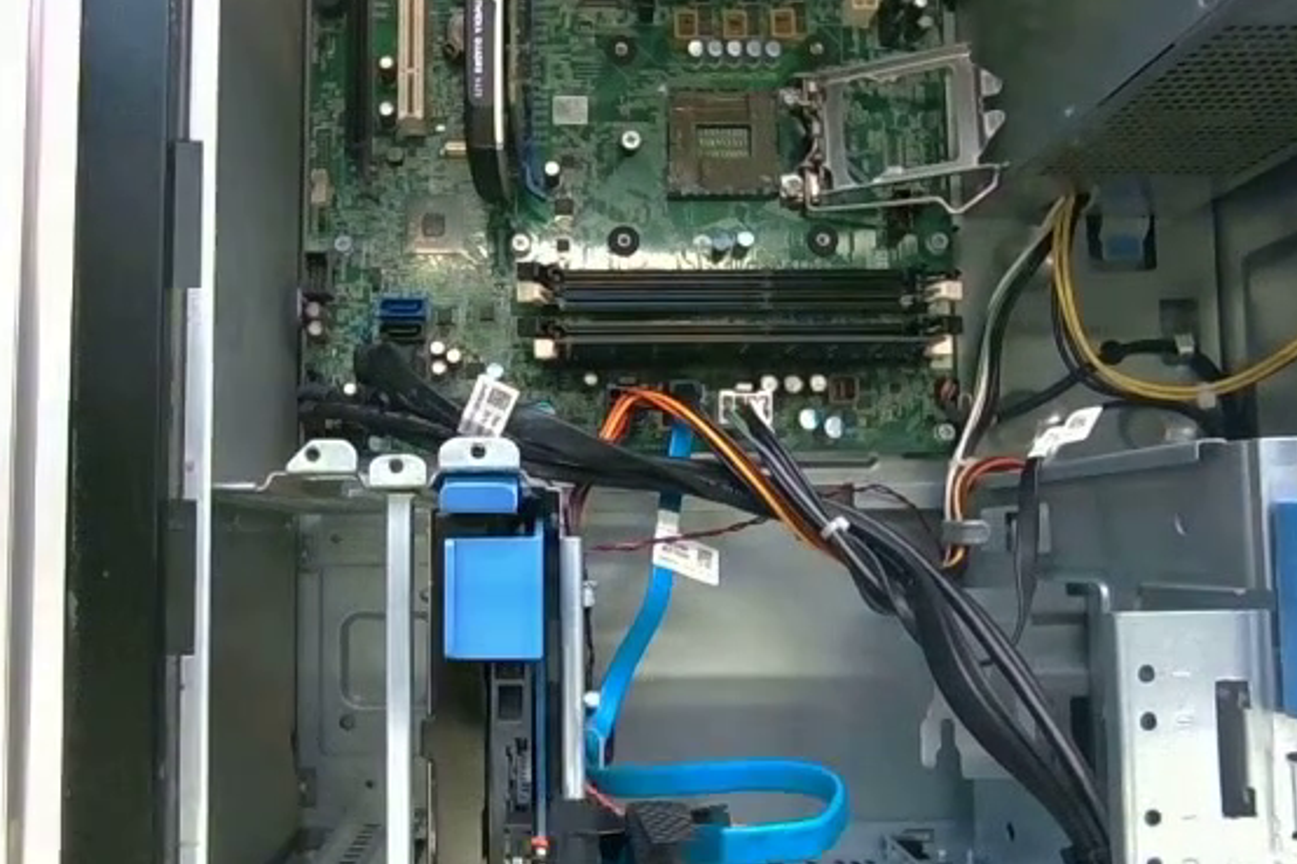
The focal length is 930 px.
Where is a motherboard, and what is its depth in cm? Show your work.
Location: (630, 148)
Edge pixels: (308, 172), (954, 187)
Apparent size = sqrt((954 - 308)**2 + (187 - 172)**2) = 646 px
Actual size ~ 24.0 cm
Depth = focal length * actual size / apparent size = 930 * 24.0 / 646 = 34.6 cm
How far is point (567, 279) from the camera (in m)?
0.341
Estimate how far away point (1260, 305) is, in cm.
34.4
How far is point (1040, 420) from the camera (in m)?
0.359
